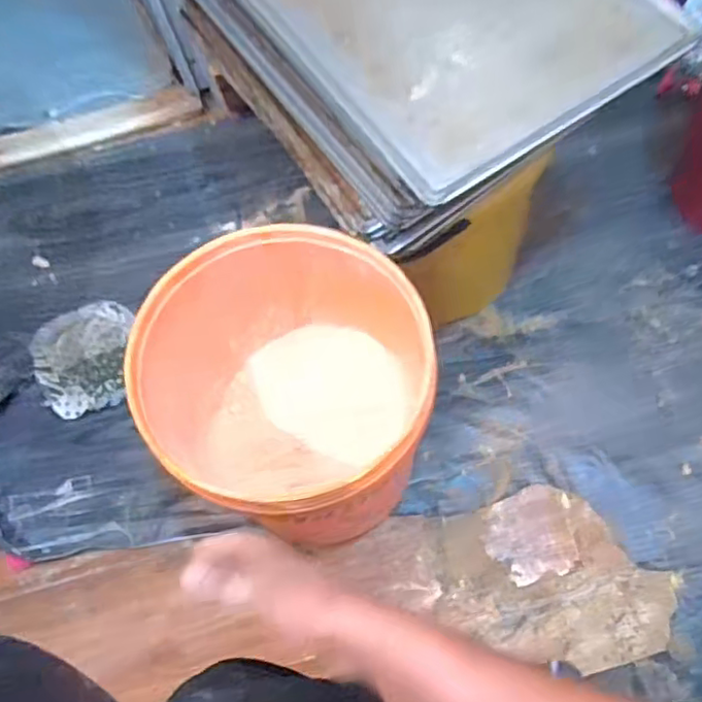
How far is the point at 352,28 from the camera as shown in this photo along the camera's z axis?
73.1 cm

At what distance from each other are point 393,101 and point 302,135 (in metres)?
0.125

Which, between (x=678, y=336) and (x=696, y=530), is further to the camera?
(x=678, y=336)

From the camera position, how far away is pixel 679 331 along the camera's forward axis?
94.2 centimetres

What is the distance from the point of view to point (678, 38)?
643mm

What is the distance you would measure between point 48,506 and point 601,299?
0.887 m

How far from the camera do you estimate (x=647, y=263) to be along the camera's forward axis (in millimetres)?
1008

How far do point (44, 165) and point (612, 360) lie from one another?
0.986 meters

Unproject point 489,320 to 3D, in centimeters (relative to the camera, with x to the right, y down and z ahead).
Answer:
(21.9, -3.5, 99.4)

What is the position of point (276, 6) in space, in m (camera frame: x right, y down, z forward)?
(-0.068, -0.335, 0.749)

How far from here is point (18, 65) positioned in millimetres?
1401

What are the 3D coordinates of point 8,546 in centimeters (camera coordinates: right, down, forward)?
(-46.6, 28.1, 88.4)

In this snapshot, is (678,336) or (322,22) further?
(678,336)

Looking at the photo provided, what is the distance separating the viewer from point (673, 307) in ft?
3.148

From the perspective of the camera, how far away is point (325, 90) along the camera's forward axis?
0.707 m

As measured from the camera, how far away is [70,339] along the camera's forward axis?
3.392 ft

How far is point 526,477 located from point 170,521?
50.9 centimetres

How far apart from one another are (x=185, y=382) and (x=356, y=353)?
0.209m

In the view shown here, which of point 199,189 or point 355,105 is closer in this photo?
point 355,105

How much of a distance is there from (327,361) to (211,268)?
0.655ft

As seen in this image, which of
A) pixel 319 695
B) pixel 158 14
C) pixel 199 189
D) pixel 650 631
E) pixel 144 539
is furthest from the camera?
pixel 199 189

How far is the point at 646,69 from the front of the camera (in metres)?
0.617

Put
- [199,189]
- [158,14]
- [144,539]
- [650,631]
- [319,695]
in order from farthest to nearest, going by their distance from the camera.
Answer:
[199,189] > [158,14] > [144,539] > [650,631] > [319,695]
